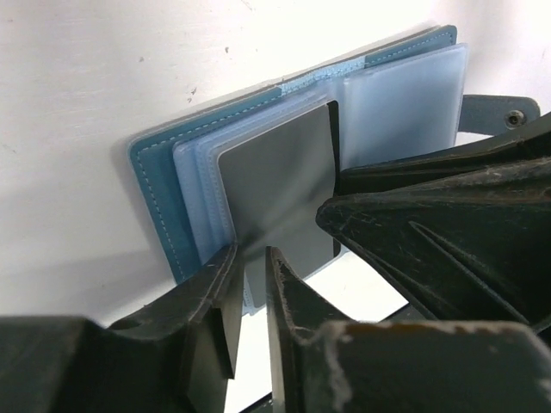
Q1. Right or left — which way should the gripper go to line up with the wallet at <156, 198>?
A1. left

Q2. From the camera's perspective, does the hand sit right or left of the card at <281, 189>?
A2. left

Q3. Does 0.37 in of forward motion overshoot the card at <281, 189>, in terms of where the gripper's fingertips end up?
A3. nope

